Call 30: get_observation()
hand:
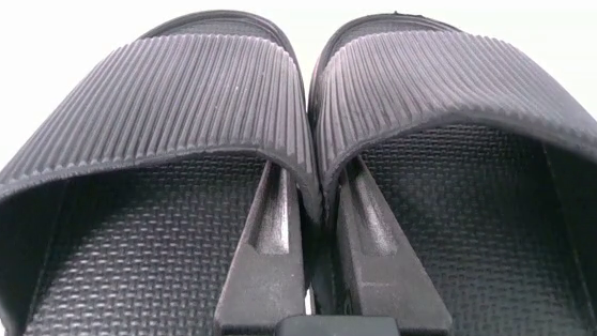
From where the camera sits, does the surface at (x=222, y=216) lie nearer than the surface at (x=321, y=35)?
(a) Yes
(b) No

a

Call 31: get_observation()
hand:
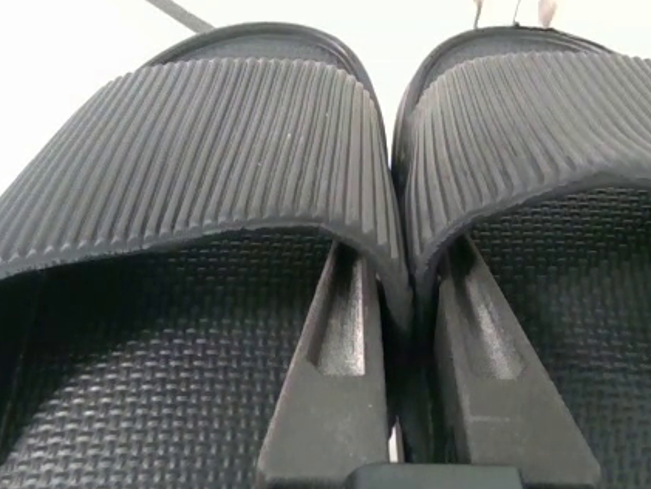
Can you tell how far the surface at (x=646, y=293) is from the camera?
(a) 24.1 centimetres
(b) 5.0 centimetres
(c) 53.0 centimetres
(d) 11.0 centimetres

d

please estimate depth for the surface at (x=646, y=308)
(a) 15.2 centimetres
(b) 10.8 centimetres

b

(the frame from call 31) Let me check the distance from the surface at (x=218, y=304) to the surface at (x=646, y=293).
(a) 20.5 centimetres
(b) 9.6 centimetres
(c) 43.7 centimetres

b

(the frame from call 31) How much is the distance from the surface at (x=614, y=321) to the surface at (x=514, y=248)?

2.7 centimetres

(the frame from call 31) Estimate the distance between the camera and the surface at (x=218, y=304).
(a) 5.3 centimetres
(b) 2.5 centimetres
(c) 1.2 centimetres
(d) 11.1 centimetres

d

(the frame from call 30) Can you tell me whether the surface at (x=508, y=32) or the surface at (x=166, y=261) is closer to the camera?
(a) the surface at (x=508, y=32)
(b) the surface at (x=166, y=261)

b

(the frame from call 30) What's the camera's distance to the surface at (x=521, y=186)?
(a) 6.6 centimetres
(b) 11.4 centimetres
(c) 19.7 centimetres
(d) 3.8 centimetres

b

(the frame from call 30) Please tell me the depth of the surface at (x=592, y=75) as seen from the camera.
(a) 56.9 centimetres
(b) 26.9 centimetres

b

